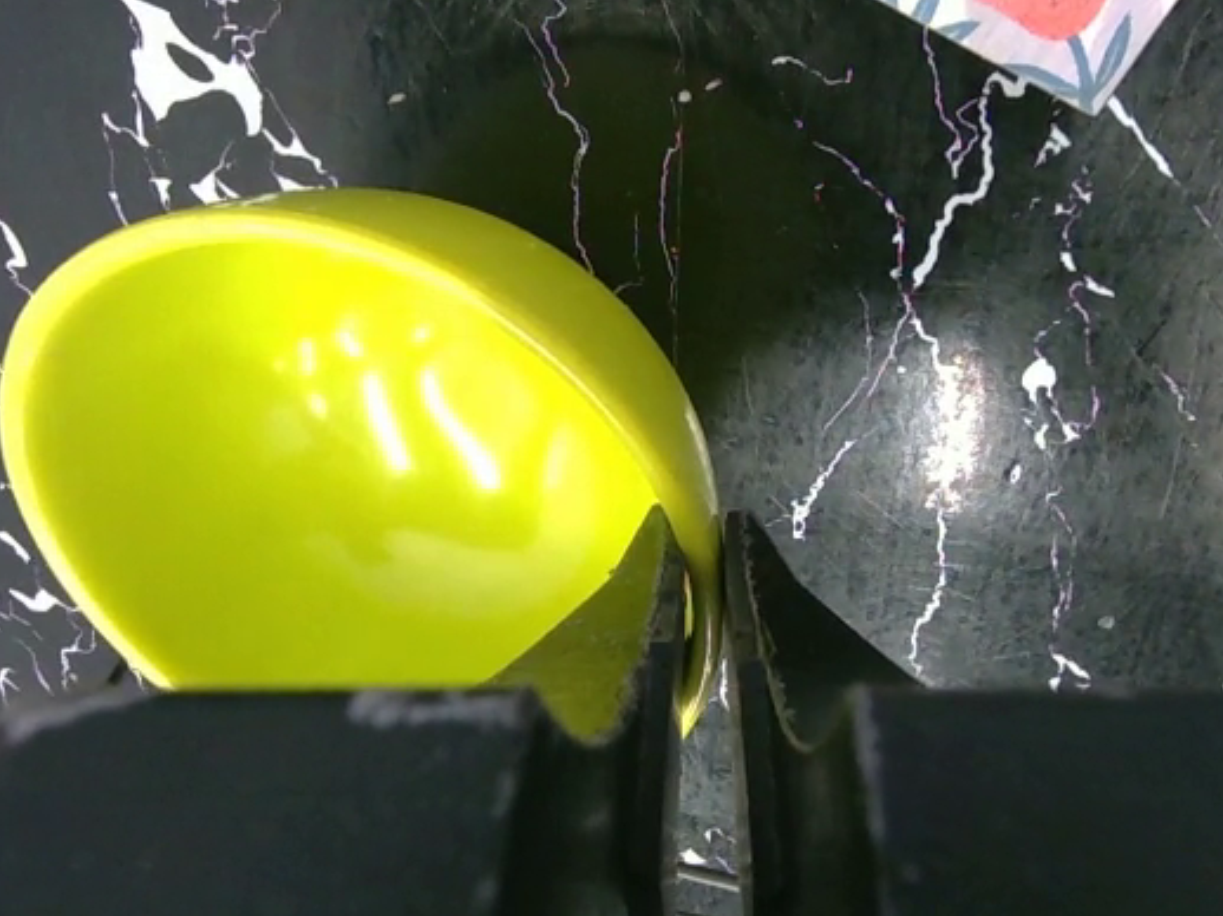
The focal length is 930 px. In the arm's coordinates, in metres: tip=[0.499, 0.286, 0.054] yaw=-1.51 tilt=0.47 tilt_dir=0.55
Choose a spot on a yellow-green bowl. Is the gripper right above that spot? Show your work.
Yellow-green bowl: pixel (334, 435)
Going straight down, the gripper lands at: (755, 415)
Gap right in the picture ≈ -0.075 m
Gap up in the picture ≈ 0.003 m
Picture right, in the arm's axes = (cos(yaw), sin(yaw)) = (cos(-1.51), sin(-1.51)) = (0.061, -0.998)
Picture up, in the arm's axes = (-sin(yaw), cos(yaw)) = (0.998, 0.061)
Move = gap right · picture right + gap up · picture up = -0.075 · (0.061, -0.998) + 0.003 · (0.998, 0.061) = (-0.002, 0.075) m
New position = tip + move = (0.499, 0.286) + (-0.002, 0.075) = (0.497, 0.361) m
Distance to move = √((-0.002)² + 0.075²) = 0.075 m
Lined up (within 0.02 m)? 0.075 ≥ 0.02, so no
